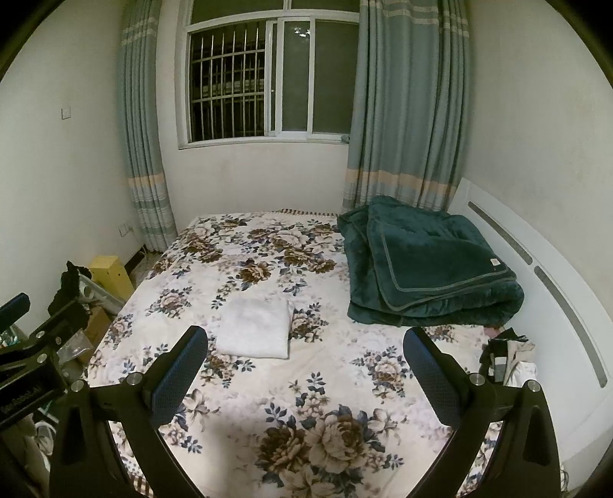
Which of these two is further from the camera: the spot at pixel <429, 97>, the spot at pixel <182, 193>?
[a] the spot at pixel <429, 97>
[b] the spot at pixel <182, 193>
-> b
depth of the spot at pixel <180, 280>
[a] 1.59 metres
[b] 2.39 metres
[c] 1.06 metres
[d] 3.59 metres
-> c
The spot at pixel <384, 133> and the spot at pixel <381, 183>: which one is nearer to the camera?
[a] the spot at pixel <384, 133>
[b] the spot at pixel <381, 183>
-> a
Is distance camera to the spot at pixel <333, 255> smaller than 0.5 metres?
[a] Yes
[b] No
-> b
